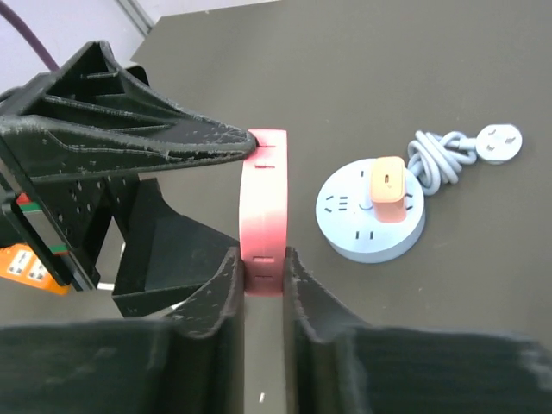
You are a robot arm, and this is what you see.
- Quick one: the spot at column 514, row 308 or the spot at column 262, row 254, which is farther out from the camera?
- The spot at column 514, row 308.
- Quick one: the spot at column 536, row 194 or the spot at column 128, row 285, which is farther out from the camera?
- The spot at column 536, row 194.
- Quick one: the spot at column 431, row 212 or the spot at column 456, row 310, which is farther out from the camera?
- The spot at column 431, row 212.
- Is the spot at column 466, row 32 at less than 72 cm from the camera? Answer yes or no.
- Yes.
